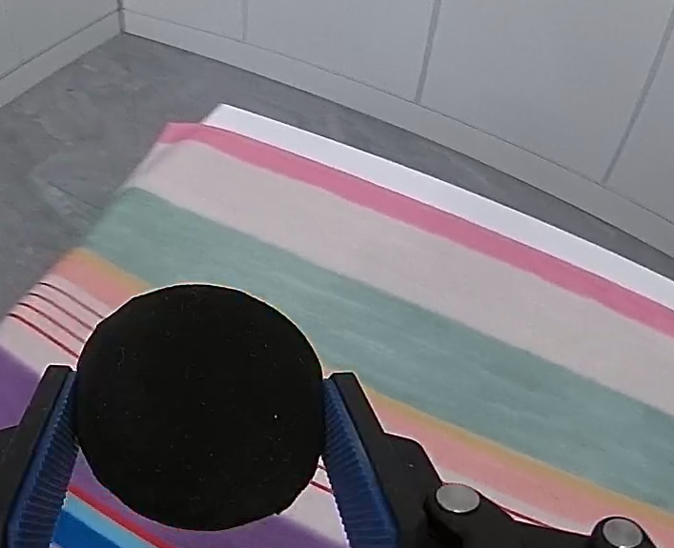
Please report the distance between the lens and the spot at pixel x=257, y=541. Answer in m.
0.324

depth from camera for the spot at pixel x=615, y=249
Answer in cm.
123.5

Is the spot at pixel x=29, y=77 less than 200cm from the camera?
yes

